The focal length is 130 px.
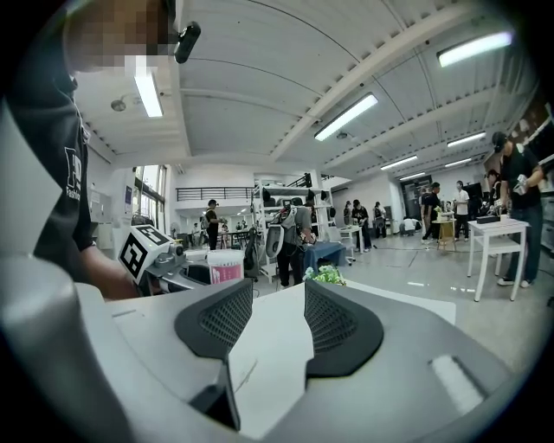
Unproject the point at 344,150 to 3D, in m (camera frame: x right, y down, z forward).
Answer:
(1.830, -1.831, 3.180)

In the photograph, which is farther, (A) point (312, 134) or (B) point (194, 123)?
(A) point (312, 134)

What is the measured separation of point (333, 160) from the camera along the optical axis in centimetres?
371.1

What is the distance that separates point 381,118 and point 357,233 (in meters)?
3.011

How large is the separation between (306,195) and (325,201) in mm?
574

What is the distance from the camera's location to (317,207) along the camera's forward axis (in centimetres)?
319.7

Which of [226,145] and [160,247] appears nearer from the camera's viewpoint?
[160,247]

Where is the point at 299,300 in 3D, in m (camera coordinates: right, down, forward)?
(0.096, 0.390, 0.535)

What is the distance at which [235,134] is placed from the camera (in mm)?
2240

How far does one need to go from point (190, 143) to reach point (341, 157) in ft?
12.684

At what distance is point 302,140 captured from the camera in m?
2.710

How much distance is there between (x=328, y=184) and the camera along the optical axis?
17.027 ft

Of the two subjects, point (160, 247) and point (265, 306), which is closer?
point (160, 247)

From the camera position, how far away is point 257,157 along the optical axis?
3.058 metres

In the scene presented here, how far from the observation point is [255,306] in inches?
20.35

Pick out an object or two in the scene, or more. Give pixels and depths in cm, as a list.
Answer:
- container (224, 266): 19.0 cm

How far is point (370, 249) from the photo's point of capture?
3.391m

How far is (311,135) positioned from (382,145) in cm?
224.2
